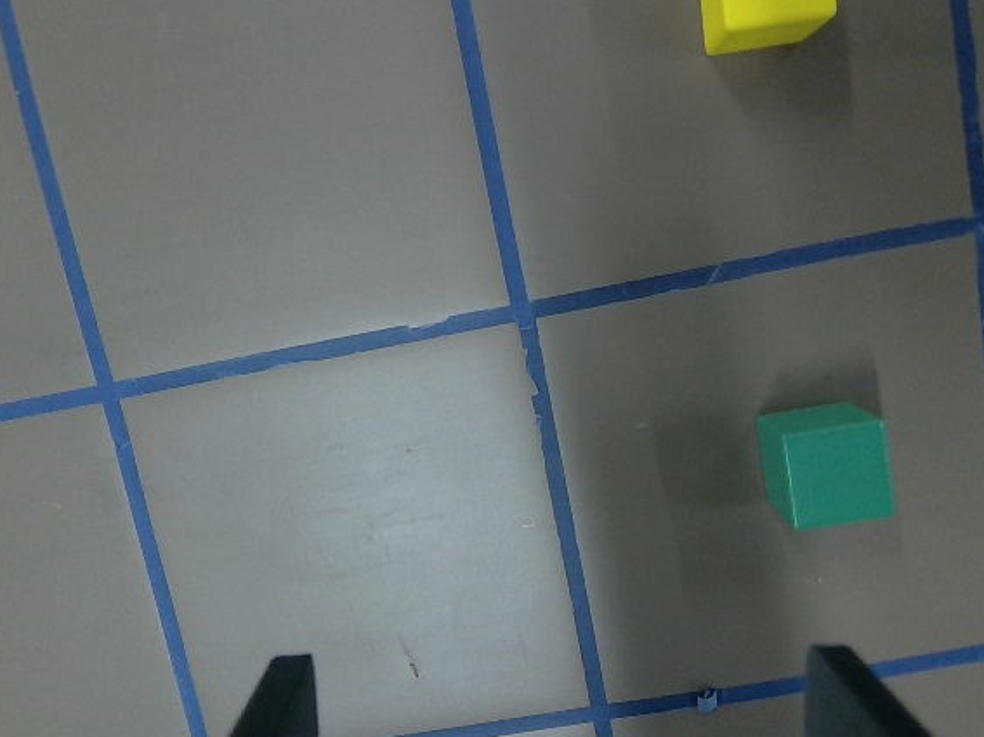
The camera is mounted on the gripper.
Which side of the photo is the green block at (x=825, y=453) not on, left or right?
A. left
B. right
A
Would shoving the yellow block at (x=755, y=2) leftward bring it closer to the middle of the picture?
A. yes
B. no
A
Trimming the image upward from its lower edge, which of the green block at (x=825, y=453) or the yellow block at (x=755, y=2) is the first to be trimmed off?
A. the green block
B. the yellow block
A
